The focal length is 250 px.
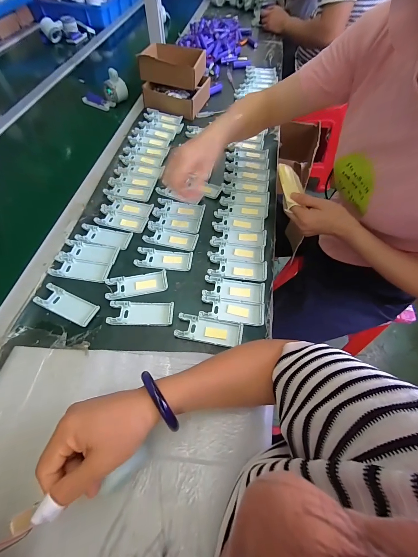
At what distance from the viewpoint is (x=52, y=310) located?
0.415m

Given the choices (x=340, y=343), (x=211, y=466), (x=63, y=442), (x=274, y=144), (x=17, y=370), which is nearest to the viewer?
(x=63, y=442)

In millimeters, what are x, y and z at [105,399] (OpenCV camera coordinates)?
(-107, 125, 260)

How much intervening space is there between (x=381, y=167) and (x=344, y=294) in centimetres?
27.0

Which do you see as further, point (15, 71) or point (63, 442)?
point (15, 71)

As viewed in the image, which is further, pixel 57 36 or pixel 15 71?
pixel 15 71

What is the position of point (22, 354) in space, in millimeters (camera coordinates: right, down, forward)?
(-276, 113, 371)

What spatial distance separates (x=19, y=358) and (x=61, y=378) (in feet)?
0.246

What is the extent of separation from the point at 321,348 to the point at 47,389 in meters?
0.364

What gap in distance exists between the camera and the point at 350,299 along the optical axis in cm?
57.3

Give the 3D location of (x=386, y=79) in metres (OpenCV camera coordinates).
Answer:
(0.259, -0.290, 0.365)

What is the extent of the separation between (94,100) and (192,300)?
74.6 cm

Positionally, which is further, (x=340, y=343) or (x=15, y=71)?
(x=15, y=71)

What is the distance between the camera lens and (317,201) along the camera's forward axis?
44.0 cm

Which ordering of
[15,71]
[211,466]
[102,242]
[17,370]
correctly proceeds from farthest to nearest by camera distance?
1. [15,71]
2. [102,242]
3. [17,370]
4. [211,466]

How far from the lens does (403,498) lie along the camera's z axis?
12.4cm

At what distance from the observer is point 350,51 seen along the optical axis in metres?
0.403

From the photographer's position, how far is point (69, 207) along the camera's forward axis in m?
0.524

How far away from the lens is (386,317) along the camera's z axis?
614mm

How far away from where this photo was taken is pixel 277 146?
2.197 feet

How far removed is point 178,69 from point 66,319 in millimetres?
738

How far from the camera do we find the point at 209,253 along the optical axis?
0.474 m

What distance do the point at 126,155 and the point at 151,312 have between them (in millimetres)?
429
